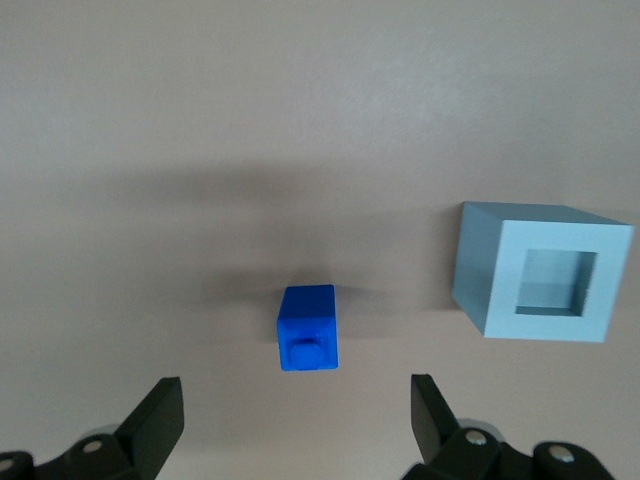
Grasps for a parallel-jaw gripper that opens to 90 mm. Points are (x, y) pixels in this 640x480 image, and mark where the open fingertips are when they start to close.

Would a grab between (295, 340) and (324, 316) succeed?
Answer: No

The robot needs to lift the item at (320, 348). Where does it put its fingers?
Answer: [[268, 331], [349, 329]]

